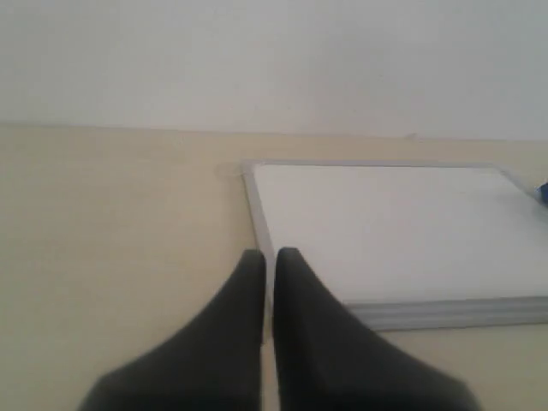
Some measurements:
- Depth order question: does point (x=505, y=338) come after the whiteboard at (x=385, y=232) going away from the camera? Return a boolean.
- false
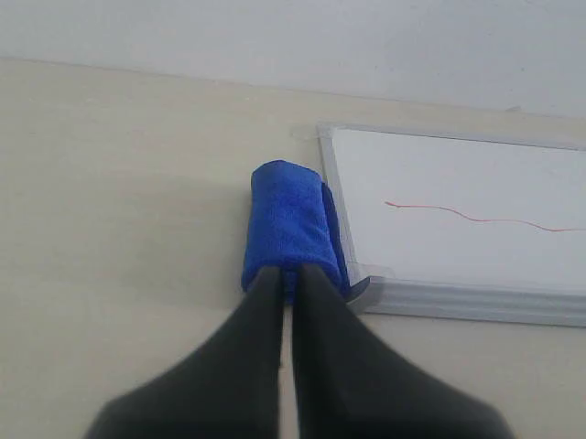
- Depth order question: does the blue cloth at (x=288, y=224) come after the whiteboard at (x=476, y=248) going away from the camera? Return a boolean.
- false
